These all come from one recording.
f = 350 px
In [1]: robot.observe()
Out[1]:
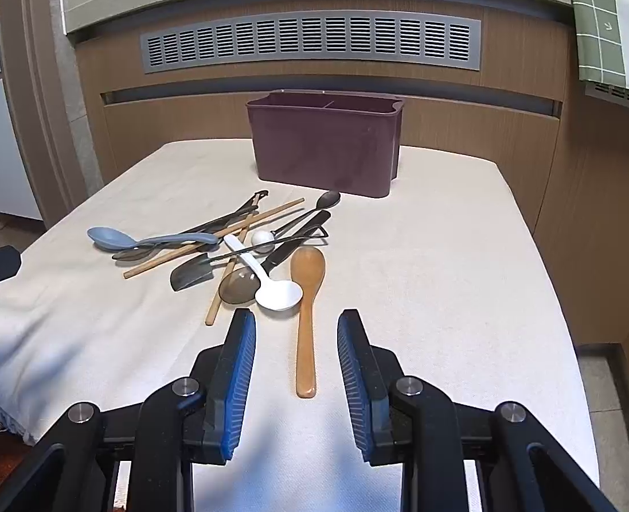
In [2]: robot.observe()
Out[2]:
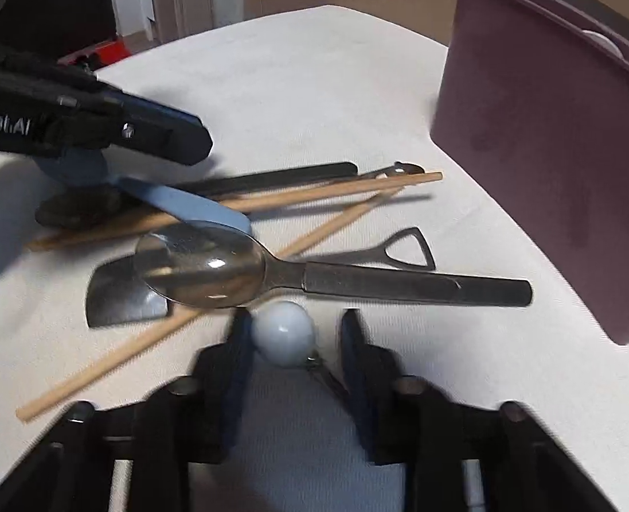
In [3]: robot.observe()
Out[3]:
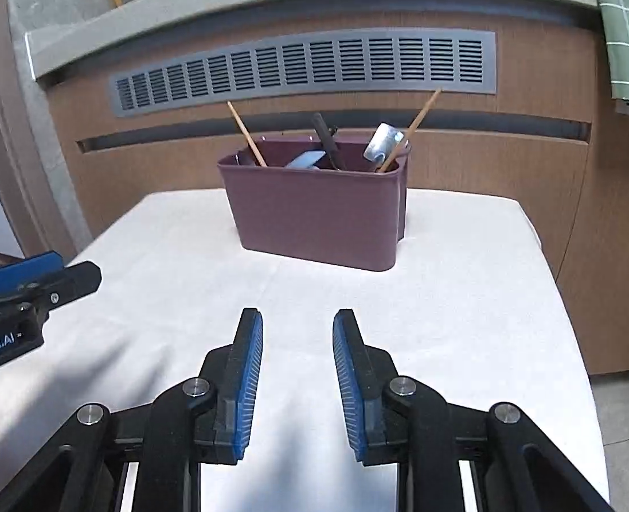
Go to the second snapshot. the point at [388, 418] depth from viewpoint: 0.076 m
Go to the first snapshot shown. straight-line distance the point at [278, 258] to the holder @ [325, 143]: 0.155 m
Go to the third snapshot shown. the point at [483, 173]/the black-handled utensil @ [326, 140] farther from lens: the point at [483, 173]
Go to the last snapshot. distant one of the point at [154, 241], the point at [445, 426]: the point at [154, 241]
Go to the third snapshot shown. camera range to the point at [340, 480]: 0.182 m
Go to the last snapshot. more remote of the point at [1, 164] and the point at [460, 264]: the point at [1, 164]
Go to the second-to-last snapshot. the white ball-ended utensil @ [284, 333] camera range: 0.111 m
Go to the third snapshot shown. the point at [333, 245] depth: 0.344 m
